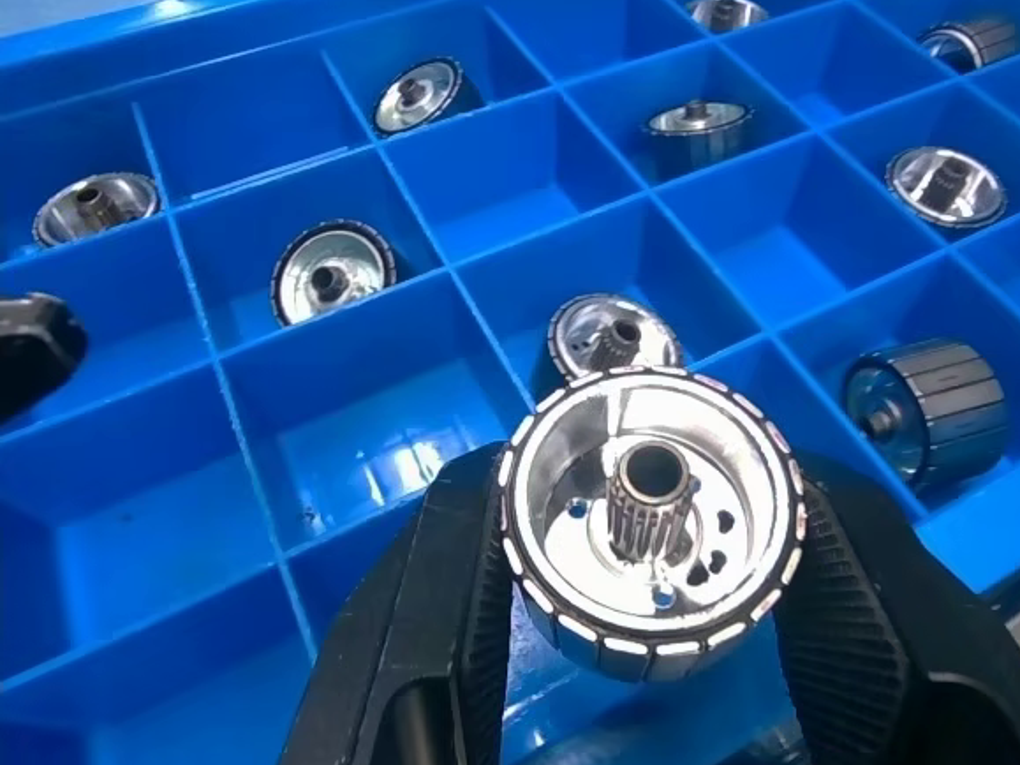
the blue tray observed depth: 0.18 meters
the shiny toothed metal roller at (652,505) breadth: 0.04 meters
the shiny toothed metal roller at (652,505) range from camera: 0.08 meters
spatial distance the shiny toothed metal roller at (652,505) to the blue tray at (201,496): 0.14 meters
